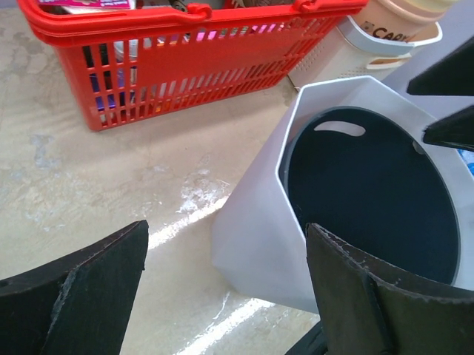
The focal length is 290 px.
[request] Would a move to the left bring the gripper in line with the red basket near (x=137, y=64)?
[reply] Yes.
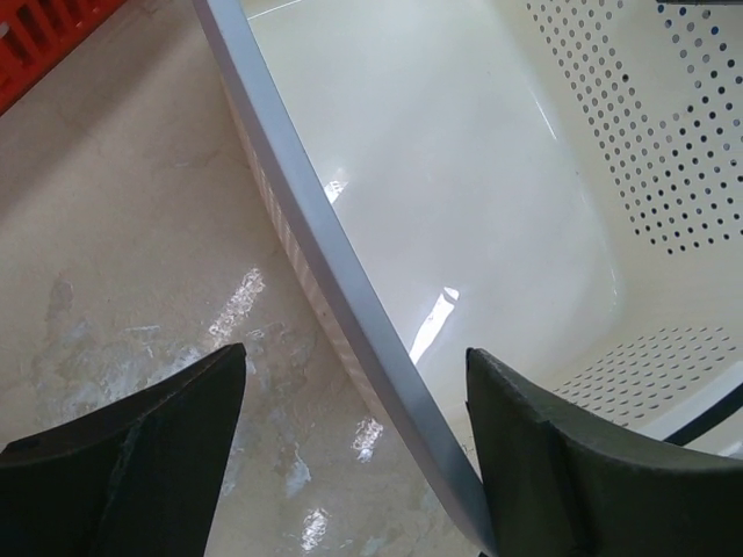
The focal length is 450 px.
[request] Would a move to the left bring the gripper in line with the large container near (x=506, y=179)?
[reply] No.
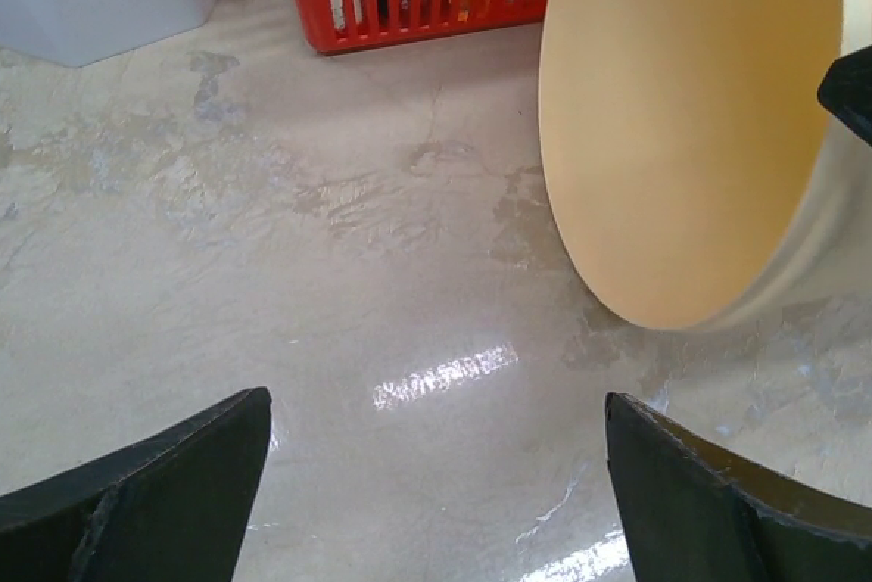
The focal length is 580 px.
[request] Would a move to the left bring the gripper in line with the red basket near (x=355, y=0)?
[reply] Yes.
